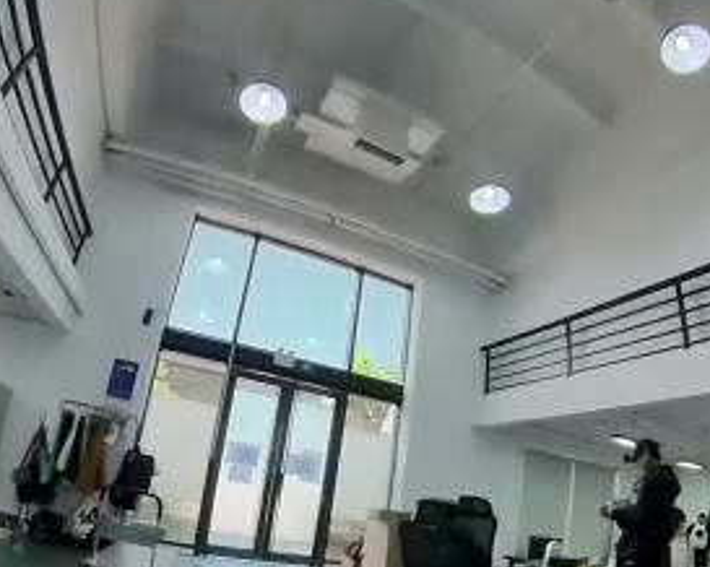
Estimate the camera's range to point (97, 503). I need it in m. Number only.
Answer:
3.1
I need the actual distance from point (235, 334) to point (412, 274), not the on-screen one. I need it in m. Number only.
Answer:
3.1
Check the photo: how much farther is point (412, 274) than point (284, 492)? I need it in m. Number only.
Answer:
1.9
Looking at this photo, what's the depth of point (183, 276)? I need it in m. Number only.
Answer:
5.3
